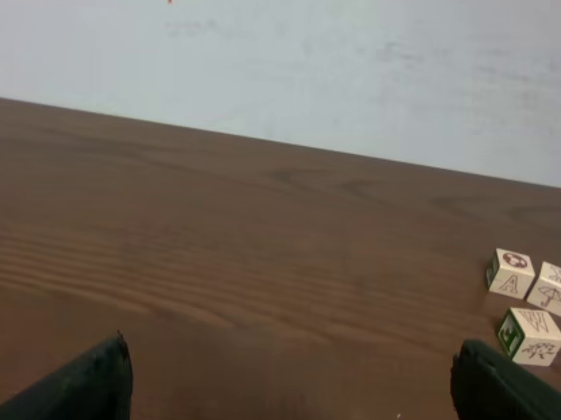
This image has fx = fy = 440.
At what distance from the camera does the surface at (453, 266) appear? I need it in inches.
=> about 16.3 inches
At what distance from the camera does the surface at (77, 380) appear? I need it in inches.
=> about 3.0 inches
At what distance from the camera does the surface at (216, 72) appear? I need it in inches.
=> about 22.4 inches
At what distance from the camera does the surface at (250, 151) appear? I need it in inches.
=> about 22.6 inches
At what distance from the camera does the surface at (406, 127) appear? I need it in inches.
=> about 22.9 inches
